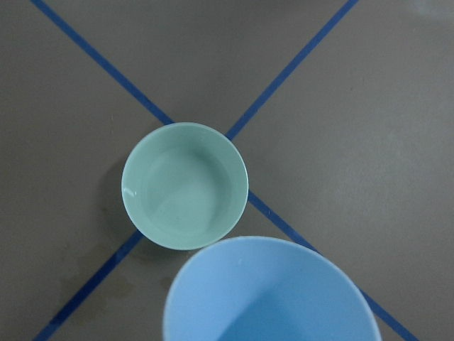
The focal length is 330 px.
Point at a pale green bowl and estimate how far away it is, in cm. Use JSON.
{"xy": [185, 187], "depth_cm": 35.6}
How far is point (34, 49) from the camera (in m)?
0.383
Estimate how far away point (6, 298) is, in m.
0.317
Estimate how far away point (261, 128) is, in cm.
38.7
